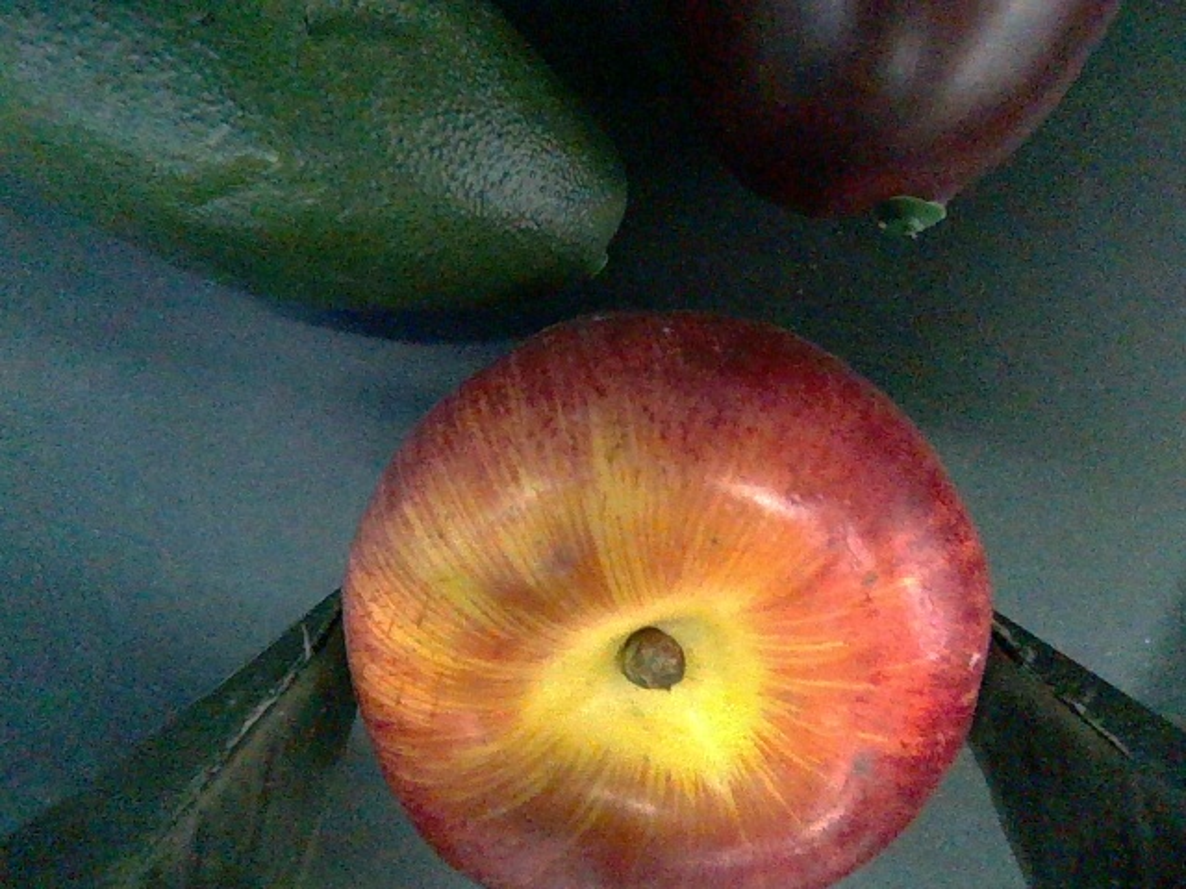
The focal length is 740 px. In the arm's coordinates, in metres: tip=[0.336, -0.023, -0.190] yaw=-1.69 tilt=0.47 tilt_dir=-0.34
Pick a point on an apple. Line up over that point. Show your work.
Apple: at (658, 613)
Where the gripper would land: (651, 618)
Gap right in the picture ≈ -0.005 m
Gap up in the picture ≈ 0.008 m
Picture right, in the arm's axes = (cos(yaw), sin(yaw)) = (cos(-1.69), sin(-1.69)) = (-0.119, -0.993)
Picture up, in the arm's axes = (-sin(yaw), cos(yaw)) = (0.993, -0.119)
Move = gap right × picture right + gap up × picture up = -0.005 × (-0.119, -0.993) + 0.008 × (0.993, -0.119) = (0.009, 0.004) m
Goal = tip + move = (0.336, -0.023) + (0.009, 0.004) = (0.345, -0.019) m
Length of the move = √(0.009² + 0.004²) = 0.010 m
Lined up to begin with (within 0.02 m)? 0.010 < 0.02, so yes
